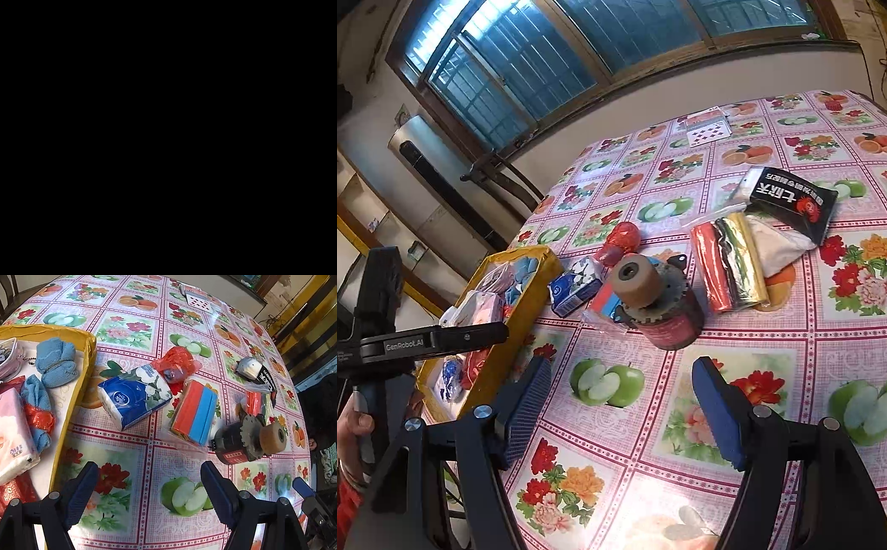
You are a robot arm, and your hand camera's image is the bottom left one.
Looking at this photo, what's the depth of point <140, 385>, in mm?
About 171 mm.
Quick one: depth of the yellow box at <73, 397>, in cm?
About 12.0 cm.
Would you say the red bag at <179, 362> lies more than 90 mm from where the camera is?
Yes.
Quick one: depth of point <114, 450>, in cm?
About 15.8 cm.
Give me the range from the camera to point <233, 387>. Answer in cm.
About 27.9 cm.
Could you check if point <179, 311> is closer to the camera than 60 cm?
Yes.
